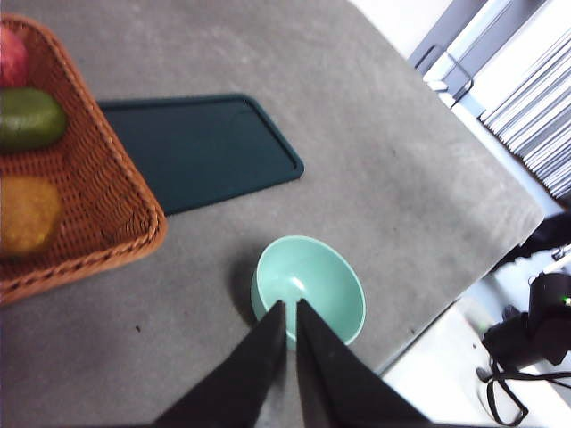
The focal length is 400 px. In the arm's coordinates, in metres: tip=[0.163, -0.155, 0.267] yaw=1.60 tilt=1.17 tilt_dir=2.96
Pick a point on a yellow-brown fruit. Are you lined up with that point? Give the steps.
Yellow-brown fruit: at (26, 214)
Spot straight below the gripper: below the image
Offset right in the image ≈ -0.132 m
Offset up in the image ≈ 0.146 m
Image right, in the arm's axes = (cos(yaw), sin(yaw)) = (cos(1.60), sin(1.60)) = (-0.029, 1.000)
Image up, in the arm's axes = (-sin(yaw), cos(yaw)) = (-1.000, -0.029)
Move = offset right × image right + offset up × image up = -0.132 × (-0.029, 1.000) + 0.146 × (-1.000, -0.029) = (-0.142, -0.136) m
New position = tip + move = (0.163, -0.155) + (-0.142, -0.136) = (0.021, -0.291) m
Distance to move = √((-0.142)² + (-0.136)²) = 0.197 m
Lined up (within 0.02 m)? 0.197 ≥ 0.02, so no
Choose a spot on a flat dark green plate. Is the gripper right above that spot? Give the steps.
Flat dark green plate: at (201, 147)
Spot straight below the gripper: below the image
Offset right in the image ≈ -0.018 m
Offset up in the image ≈ 0.346 m
Image right, in the arm's axes = (cos(yaw), sin(yaw)) = (cos(1.60), sin(1.60)) = (-0.029, 1.000)
Image up, in the arm's axes = (-sin(yaw), cos(yaw)) = (-1.000, -0.029)
Move = offset right × image right + offset up × image up = -0.018 × (-0.029, 1.000) + 0.346 × (-1.000, -0.029) = (-0.345, -0.028) m
New position = tip + move = (0.163, -0.155) + (-0.345, -0.028) = (-0.182, -0.183) m
Distance to move = √((-0.345)² + (-0.028)²) = 0.346 m
Lined up (within 0.02 m)? 0.346 ≥ 0.02, so no
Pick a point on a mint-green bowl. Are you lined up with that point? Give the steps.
Mint-green bowl: at (312, 275)
Spot straight below the gripper: below the image
Offset right in the image ≈ 0.132 m
Offset up in the image ≈ 0.195 m
Image right, in the arm's axes = (cos(yaw), sin(yaw)) = (cos(1.60), sin(1.60)) = (-0.029, 1.000)
Image up, in the arm's axes = (-sin(yaw), cos(yaw)) = (-1.000, -0.029)
Move = offset right × image right + offset up × image up = 0.132 × (-0.029, 1.000) + 0.195 × (-1.000, -0.029) = (-0.199, 0.126) m
New position = tip + move = (0.163, -0.155) + (-0.199, 0.126) = (-0.036, -0.029) m
Distance to move = √((-0.199)² + 0.126²) = 0.236 m
Lined up (within 0.02 m)? 0.236 ≥ 0.02, so no
